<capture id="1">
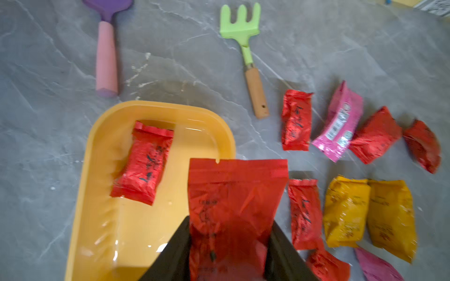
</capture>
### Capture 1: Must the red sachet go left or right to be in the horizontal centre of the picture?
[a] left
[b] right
b

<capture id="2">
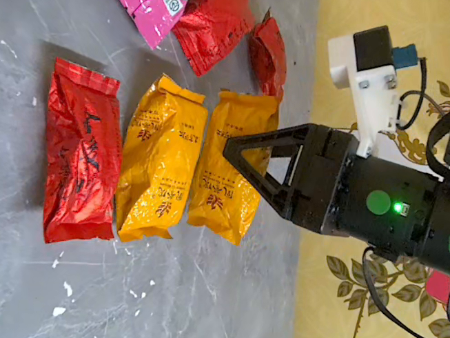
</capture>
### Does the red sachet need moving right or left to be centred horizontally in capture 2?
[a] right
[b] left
a

